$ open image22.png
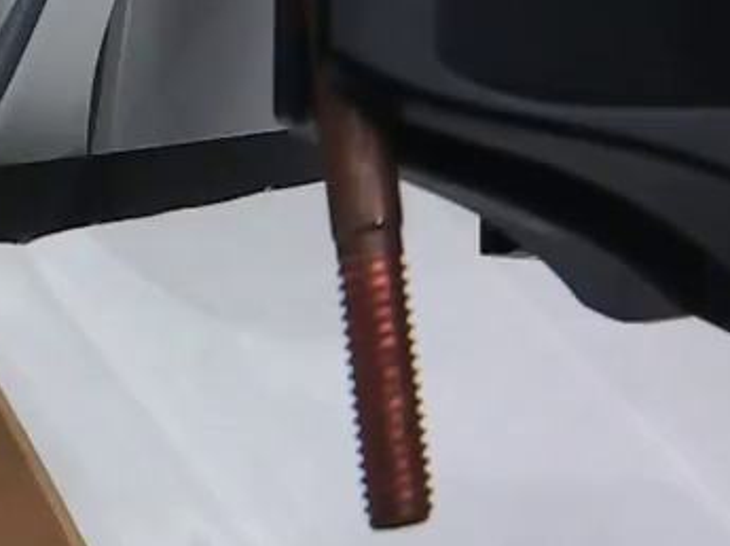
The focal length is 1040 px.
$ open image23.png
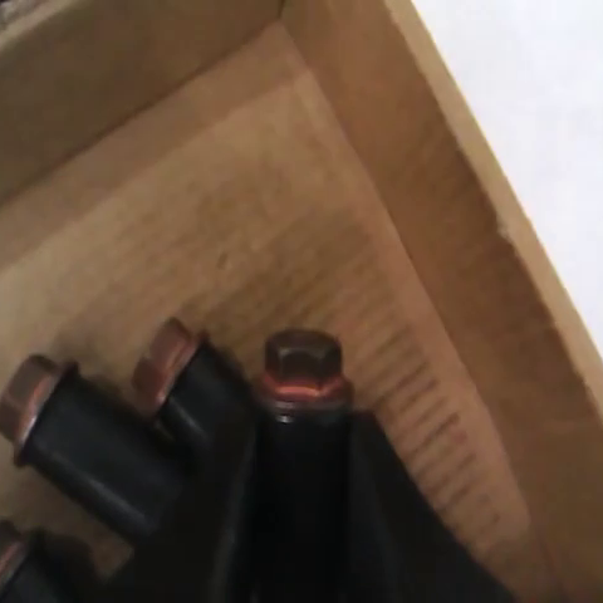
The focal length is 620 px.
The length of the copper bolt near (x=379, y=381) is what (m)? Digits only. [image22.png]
0.052

